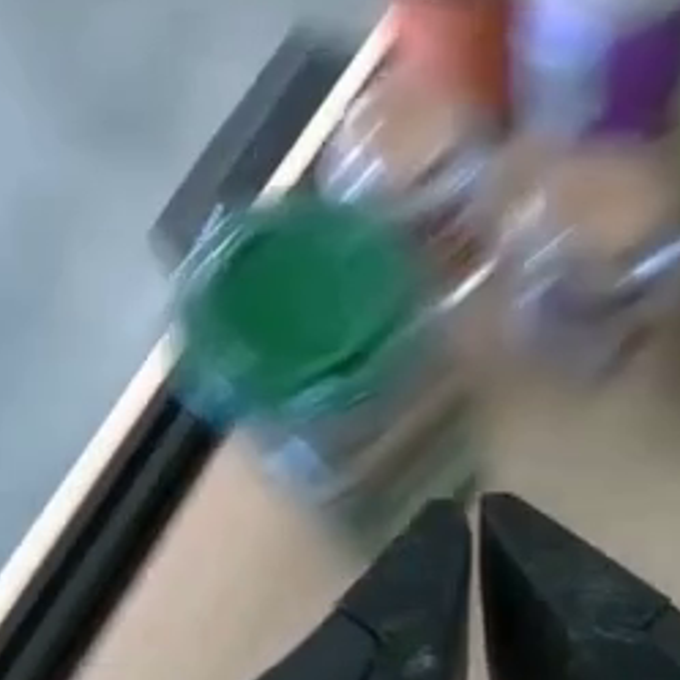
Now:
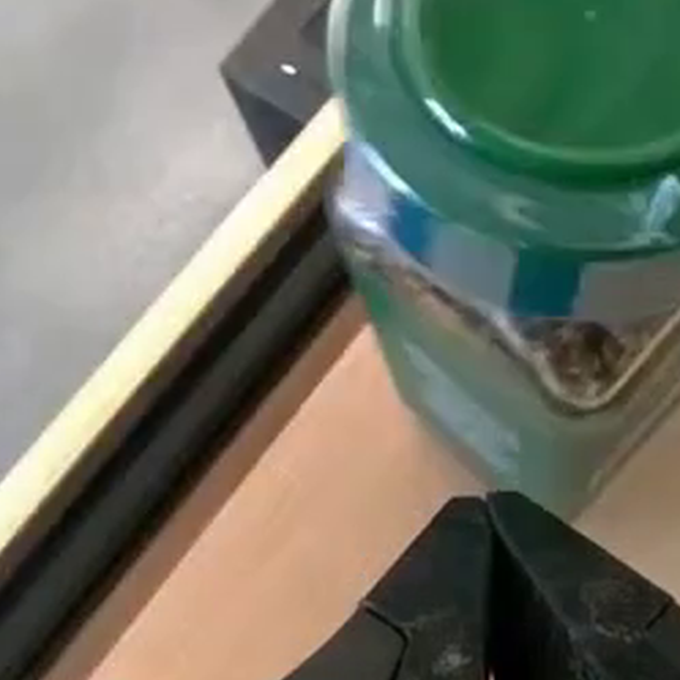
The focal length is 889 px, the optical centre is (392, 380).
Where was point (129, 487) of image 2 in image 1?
[89, 566]
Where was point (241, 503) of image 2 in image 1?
[165, 556]
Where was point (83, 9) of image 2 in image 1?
[28, 205]
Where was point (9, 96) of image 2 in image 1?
out of view
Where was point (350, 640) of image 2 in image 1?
on the gripper
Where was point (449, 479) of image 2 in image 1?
[303, 515]
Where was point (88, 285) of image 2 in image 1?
[59, 454]
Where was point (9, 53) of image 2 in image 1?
out of view
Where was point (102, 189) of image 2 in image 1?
[63, 364]
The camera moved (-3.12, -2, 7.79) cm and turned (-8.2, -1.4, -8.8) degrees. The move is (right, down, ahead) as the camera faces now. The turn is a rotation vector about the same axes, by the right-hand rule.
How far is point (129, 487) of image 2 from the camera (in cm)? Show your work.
Same point in image 1: (89, 566)
Lens distortion: small
Corrected for the turn = (89, 566) rotated by (8.2, 1.4, 8.8) degrees = (103, 390)
Disparity in y = 390 - 487 = -97 px
Pixels from centre = 390 - 380 = 10 px
Depth = (focal length * move down - pixels from centre * move ahead) / disparity = (889 * (-2) - 10 * 7.79) / (-97) = (-1778 - 77.9) / (-97) = -1855.9 / (-97) = 19.1 cm
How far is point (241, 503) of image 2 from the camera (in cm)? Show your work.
Same point in image 1: (165, 556)
Lens distortion: small
Corrected for the turn = (165, 556) rotated by (8.2, 1.4, 8.8) degrees = (177, 392)
Disparity in y = 392 - 503 = -111 px
Pixels from centre = 392 - 380 = 12 px
Depth = (focal length * move down - pixels from centre * move ahead) / disparity = (889 * (-2) - 12 * 7.79) / (-111) = (-1778 - 93.48) / (-111) = -1871.48 / (-111) = 16.9 cm
